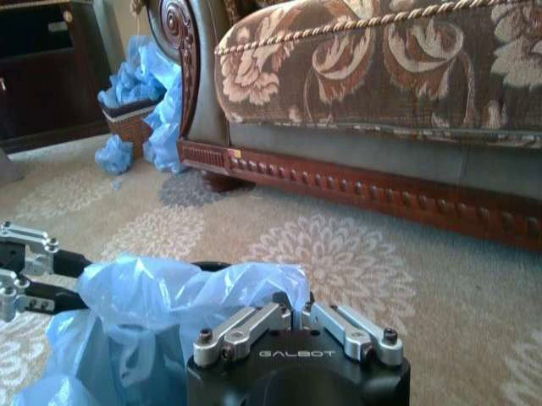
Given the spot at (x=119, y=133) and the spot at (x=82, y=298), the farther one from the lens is the spot at (x=119, y=133).
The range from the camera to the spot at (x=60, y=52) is 168 cm.
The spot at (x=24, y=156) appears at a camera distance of 166 cm.
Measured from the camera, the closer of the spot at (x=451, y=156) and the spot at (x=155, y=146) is the spot at (x=451, y=156).
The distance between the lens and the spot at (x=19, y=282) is 28 cm.
